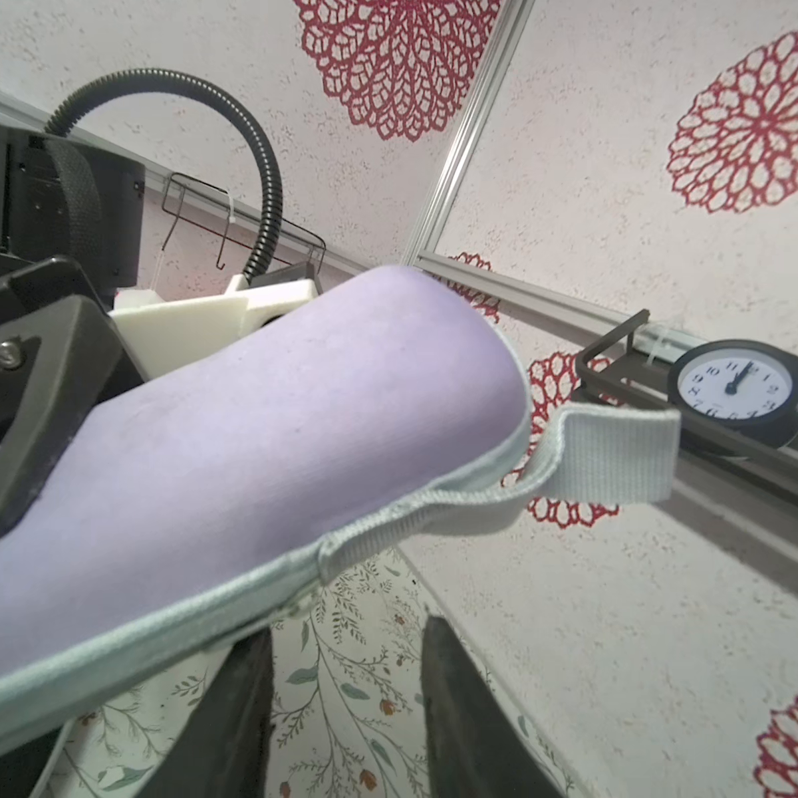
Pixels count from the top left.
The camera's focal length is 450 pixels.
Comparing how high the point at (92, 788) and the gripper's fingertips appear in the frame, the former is lower.
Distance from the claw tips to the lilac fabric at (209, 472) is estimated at 5 cm.
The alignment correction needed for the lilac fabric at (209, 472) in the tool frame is 3 cm left and 4 cm up.
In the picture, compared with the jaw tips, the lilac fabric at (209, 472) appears higher.
